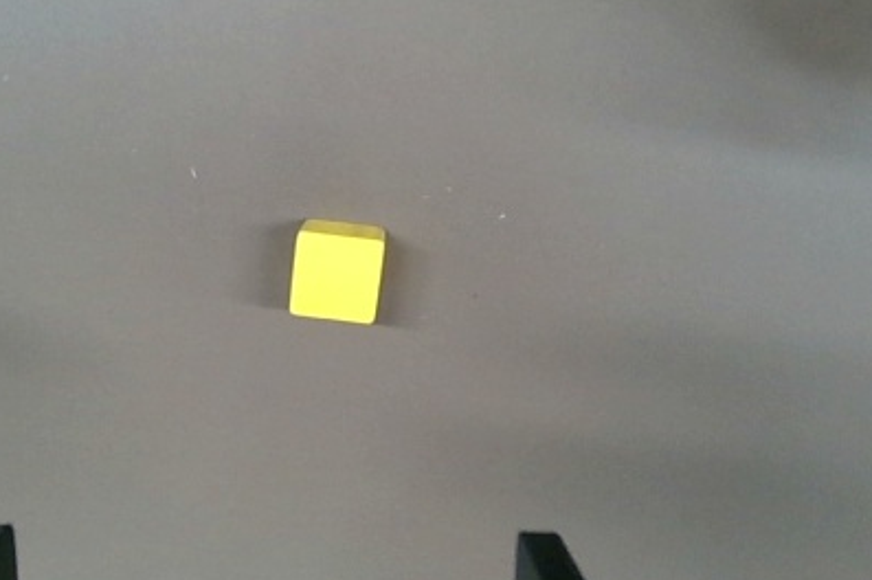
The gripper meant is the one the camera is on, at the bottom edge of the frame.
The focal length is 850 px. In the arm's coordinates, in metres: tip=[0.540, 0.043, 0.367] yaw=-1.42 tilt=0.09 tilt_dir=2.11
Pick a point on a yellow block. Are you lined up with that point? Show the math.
Yellow block: at (337, 277)
Where the gripper would land: (351, 263)
Offset right in the picture: about -0.008 m
Offset up in the picture: about -0.008 m
Picture right, in the arm's axes = (cos(yaw), sin(yaw)) = (cos(-1.42), sin(-1.42)) = (0.150, -0.989)
Picture up, in the arm's axes = (-sin(yaw), cos(yaw)) = (0.989, 0.150)
Move = offset right * picture right + offset up * picture up = -0.008 * (0.150, -0.989) + (-0.008) * (0.989, 0.150) = (-0.009, 0.007) m
New position = tip + move = (0.540, 0.043) + (-0.009, 0.007) = (0.531, 0.050) m
Distance to move = sqrt((-0.009)^2 + 0.007^2) = 0.011 m
Lined up (within 0.02 m)? 0.011 < 0.02, so yes
